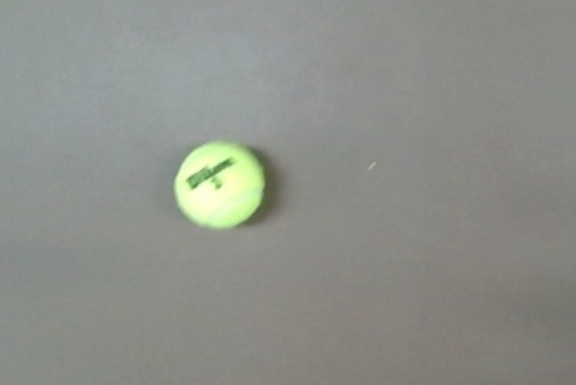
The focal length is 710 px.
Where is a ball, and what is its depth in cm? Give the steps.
Location: (221, 174)
Edges: (175, 186), (263, 186)
Apparent span = 263 - 175 = 88 px
Real span ≈ 6.8 cm
Depth = focal length · real span / apparent span = 710 · 6.8 / 88 = 54.9 cm
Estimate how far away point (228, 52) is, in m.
0.594
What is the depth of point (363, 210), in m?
0.597
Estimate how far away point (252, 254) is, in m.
0.607
